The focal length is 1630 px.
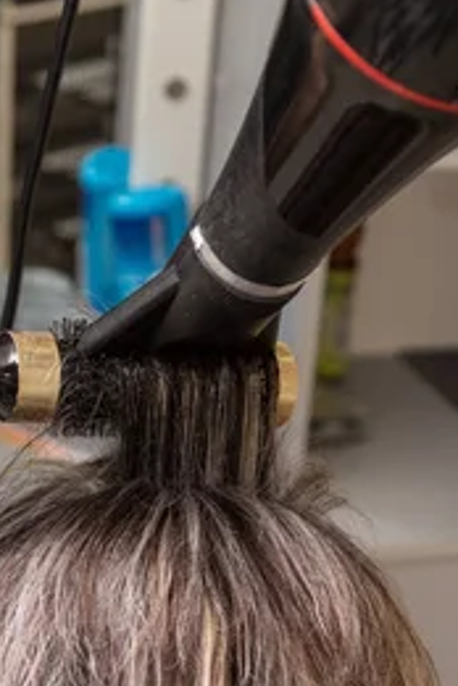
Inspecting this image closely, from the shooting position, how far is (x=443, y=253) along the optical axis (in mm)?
1885

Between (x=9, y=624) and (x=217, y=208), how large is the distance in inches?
8.0

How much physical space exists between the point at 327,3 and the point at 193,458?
248 millimetres

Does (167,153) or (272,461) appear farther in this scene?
(167,153)

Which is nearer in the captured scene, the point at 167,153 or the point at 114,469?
the point at 114,469

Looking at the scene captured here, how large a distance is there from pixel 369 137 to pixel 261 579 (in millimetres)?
221

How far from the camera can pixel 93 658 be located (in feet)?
2.27

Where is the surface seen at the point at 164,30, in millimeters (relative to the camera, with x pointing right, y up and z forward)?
(-56, 269, 1421)

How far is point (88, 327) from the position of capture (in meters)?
0.74

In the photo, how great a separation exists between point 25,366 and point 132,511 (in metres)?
0.09

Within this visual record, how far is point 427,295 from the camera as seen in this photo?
6.26ft

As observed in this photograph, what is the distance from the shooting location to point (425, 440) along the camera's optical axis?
168 cm

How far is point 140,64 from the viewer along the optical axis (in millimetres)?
1425

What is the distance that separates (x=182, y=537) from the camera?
722 millimetres

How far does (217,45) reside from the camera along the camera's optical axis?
144 cm

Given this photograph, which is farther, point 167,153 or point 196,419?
point 167,153

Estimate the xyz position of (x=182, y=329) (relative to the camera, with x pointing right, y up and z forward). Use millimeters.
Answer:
(-20, 6, 718)

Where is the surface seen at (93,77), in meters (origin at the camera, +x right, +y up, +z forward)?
(-0.16, 0.31, 1.92)

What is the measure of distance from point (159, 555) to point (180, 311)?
11 centimetres

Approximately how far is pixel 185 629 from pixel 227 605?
0.02 meters

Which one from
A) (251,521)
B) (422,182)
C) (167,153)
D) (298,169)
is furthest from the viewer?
(422,182)

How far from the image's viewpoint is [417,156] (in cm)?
61

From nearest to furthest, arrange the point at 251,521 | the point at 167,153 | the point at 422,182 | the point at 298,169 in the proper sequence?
the point at 298,169 < the point at 251,521 < the point at 167,153 < the point at 422,182
